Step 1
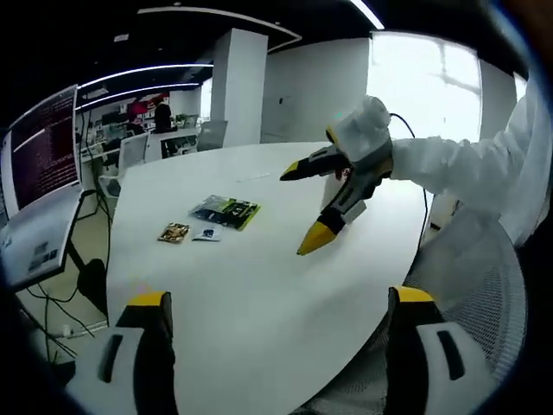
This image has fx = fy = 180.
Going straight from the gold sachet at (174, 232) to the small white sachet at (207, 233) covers 3.2 inches.
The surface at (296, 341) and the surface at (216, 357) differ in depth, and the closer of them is the surface at (216, 357).
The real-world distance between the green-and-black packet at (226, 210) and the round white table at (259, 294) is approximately 9.9 inches.
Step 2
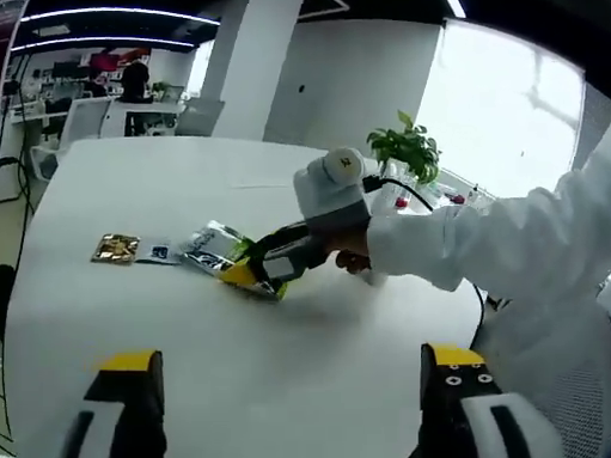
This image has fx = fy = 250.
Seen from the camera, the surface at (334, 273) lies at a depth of 14.9 inches.
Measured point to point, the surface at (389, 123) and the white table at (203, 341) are 112.1 inches apart.
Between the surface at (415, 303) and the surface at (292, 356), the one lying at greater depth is the surface at (415, 303).
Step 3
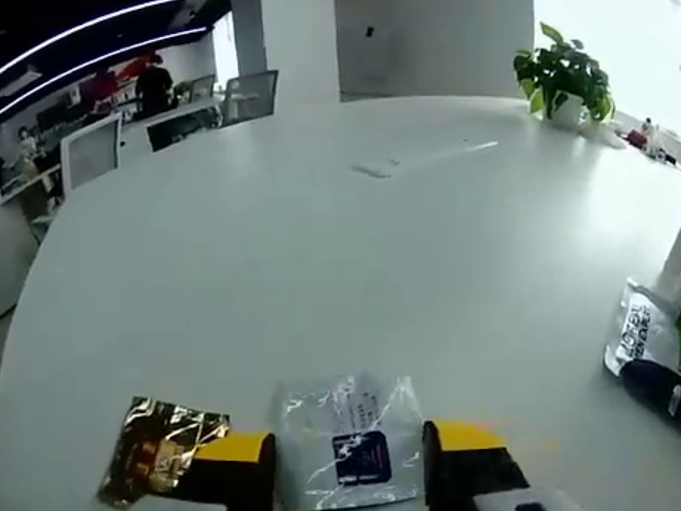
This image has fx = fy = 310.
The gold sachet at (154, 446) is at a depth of 4.2 inches.
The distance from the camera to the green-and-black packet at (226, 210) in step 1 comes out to 17.4 inches.
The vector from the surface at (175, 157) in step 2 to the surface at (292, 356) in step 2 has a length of 26.4 inches.
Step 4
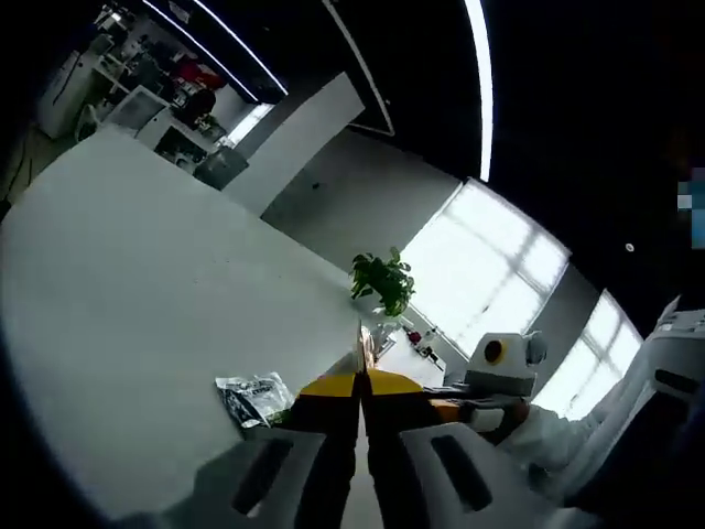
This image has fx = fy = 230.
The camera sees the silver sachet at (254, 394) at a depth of 9.4 inches.
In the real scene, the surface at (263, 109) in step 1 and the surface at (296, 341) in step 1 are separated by 163.3 inches, point to point.
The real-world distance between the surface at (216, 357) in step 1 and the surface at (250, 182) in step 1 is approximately 21.0 inches.
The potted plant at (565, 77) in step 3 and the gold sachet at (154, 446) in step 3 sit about 44.7 inches from each other.
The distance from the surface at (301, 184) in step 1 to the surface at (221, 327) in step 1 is 20.7 inches.
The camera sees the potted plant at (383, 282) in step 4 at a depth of 44.4 inches.
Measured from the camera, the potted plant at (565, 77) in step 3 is 25.4 inches away.
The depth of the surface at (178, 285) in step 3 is 8.1 inches.
